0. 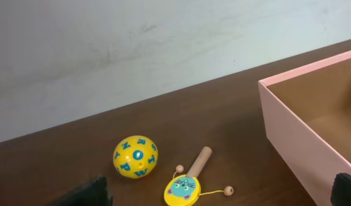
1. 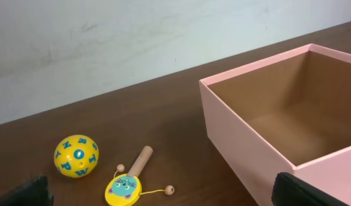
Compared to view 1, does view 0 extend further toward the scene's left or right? Left
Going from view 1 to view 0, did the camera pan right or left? Left
